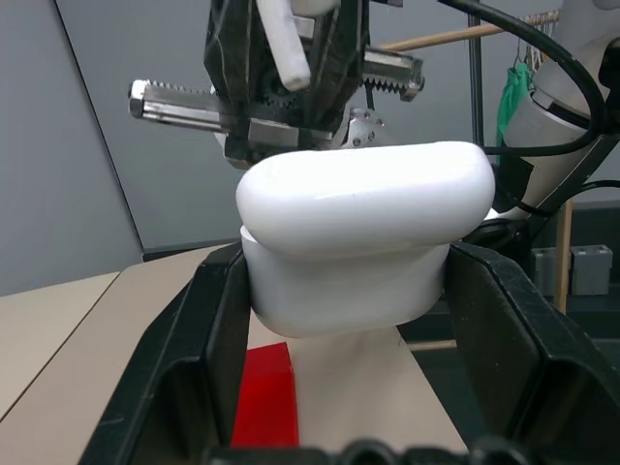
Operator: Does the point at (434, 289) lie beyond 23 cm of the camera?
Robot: no
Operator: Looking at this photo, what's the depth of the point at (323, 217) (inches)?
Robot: about 2.7 in
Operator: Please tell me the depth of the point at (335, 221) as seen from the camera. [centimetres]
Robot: about 6.9 cm
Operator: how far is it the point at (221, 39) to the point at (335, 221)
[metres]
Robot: about 0.079 m
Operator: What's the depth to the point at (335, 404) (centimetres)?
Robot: about 30.2 cm
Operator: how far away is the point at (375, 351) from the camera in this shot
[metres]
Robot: about 0.352 m
